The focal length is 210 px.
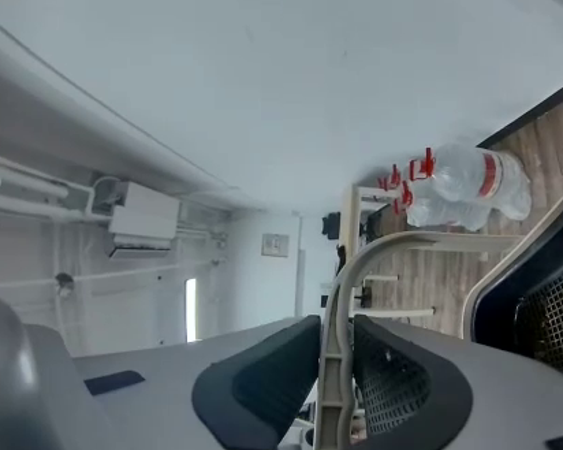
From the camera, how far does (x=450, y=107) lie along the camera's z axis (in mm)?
569

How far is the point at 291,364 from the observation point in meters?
0.086

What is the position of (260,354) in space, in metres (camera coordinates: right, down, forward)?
(-0.010, 0.049, 0.074)

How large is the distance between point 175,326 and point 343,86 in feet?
11.319

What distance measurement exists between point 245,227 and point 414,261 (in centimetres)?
267.5

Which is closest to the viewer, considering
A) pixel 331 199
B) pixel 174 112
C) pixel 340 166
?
pixel 174 112

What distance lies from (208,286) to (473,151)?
3.733 meters

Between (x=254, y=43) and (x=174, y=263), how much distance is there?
2925 millimetres

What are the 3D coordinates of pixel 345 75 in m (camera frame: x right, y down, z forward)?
(0.199, -0.528, 0.603)

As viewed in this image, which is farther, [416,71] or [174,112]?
[174,112]

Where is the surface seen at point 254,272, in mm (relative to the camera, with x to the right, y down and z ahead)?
(-452, 787, 3466)

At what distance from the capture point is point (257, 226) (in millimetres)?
3525

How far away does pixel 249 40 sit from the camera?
530 mm

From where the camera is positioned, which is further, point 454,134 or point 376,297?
point 376,297

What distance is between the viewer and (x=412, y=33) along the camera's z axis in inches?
14.10

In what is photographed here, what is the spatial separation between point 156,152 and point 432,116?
6.055 ft

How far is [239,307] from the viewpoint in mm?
3486

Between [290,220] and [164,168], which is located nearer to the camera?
[164,168]

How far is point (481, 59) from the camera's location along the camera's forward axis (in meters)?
0.318

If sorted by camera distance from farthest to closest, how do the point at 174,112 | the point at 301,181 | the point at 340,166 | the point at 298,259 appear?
the point at 298,259 → the point at 301,181 → the point at 340,166 → the point at 174,112

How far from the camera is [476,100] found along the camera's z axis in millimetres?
476

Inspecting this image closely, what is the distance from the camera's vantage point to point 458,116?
60.0 centimetres
